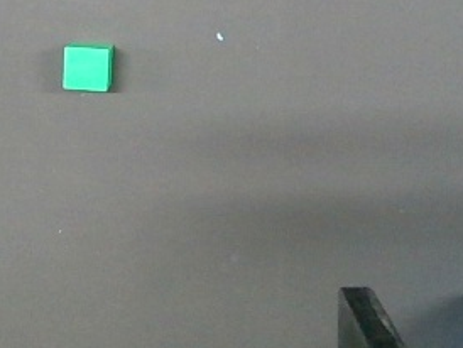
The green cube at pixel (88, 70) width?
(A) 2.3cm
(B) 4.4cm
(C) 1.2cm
(B) 4.4cm
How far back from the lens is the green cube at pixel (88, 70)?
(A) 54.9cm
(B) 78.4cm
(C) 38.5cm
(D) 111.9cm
(A) 54.9cm
